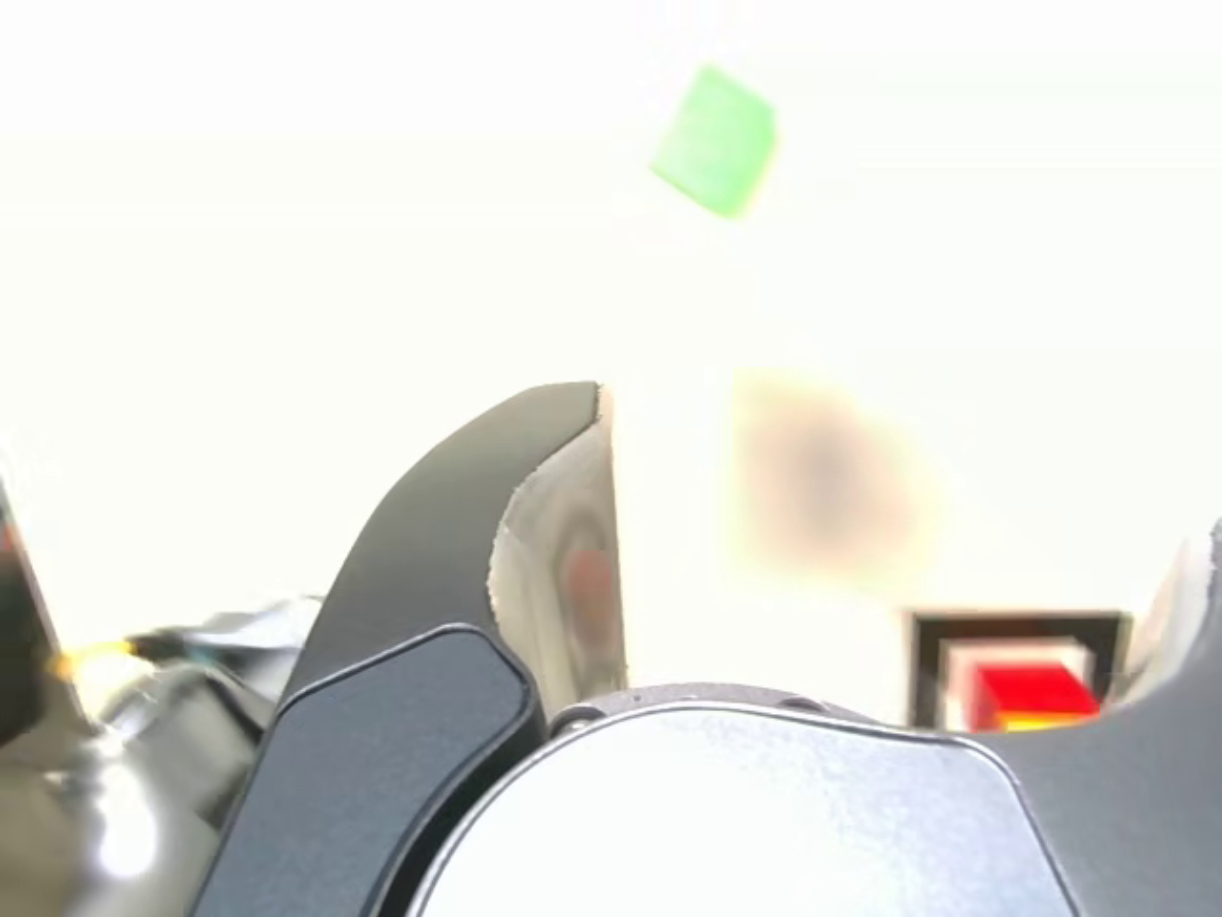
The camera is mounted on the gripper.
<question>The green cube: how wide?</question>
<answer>40 mm.</answer>
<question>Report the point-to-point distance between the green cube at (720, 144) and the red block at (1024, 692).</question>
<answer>277 mm.</answer>
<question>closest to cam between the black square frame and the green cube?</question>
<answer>The green cube.</answer>
